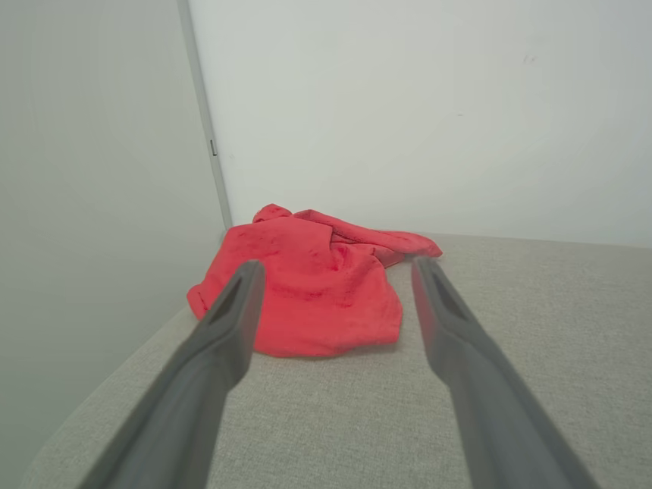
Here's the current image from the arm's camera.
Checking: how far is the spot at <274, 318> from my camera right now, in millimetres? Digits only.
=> 366
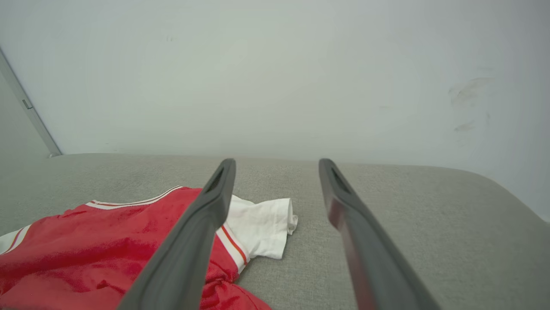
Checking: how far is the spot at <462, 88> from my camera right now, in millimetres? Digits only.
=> 471
